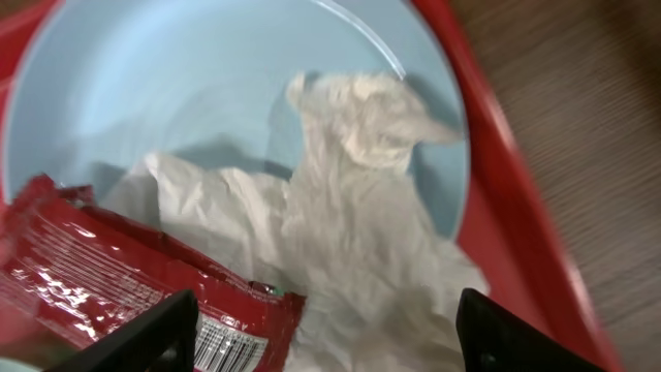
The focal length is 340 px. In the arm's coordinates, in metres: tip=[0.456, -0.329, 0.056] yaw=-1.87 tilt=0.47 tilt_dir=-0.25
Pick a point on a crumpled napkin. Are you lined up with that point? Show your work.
Crumpled napkin: pixel (351, 227)
Where the gripper would land: (330, 280)
Gap right in the picture ~ 0.008 m
Gap up in the picture ~ 0.019 m
Picture right, in the arm's axes = (cos(yaw), sin(yaw)) = (cos(-1.87), sin(-1.87)) = (-0.295, -0.956)
Picture up, in the arm's axes = (-sin(yaw), cos(yaw)) = (0.956, -0.295)
Move = gap right * picture right + gap up * picture up = 0.008 * (-0.295, -0.956) + 0.019 * (0.956, -0.295) = (0.016, -0.013) m
New position = tip + move = (0.456, -0.329) + (0.016, -0.013) = (0.472, -0.342) m
Length of the move = sqrt(0.016**2 + (-0.013)**2) = 0.021 m
Lined up (within 0.02 m)? 0.021 >= 0.02, so no
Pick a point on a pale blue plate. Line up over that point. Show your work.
Pale blue plate: pixel (207, 84)
Where the gripper would land: (330, 280)
Gap right in the picture ~ -0.056 m
Gap up in the picture ~ 0.079 m
Picture right, in the arm's axes = (cos(yaw), sin(yaw)) = (cos(-1.87), sin(-1.87)) = (-0.295, -0.956)
Picture up, in the arm's axes = (-sin(yaw), cos(yaw)) = (0.956, -0.295)
Move = gap right * picture right + gap up * picture up = -0.056 * (-0.295, -0.956) + 0.079 * (0.956, -0.295) = (0.092, 0.030) m
New position = tip + move = (0.456, -0.329) + (0.092, 0.030) = (0.548, -0.299) m
Length of the move = sqrt(0.092**2 + 0.030**2) = 0.097 m
Lined up to begin with (within 0.02 m)? 0.097 >= 0.02, so no
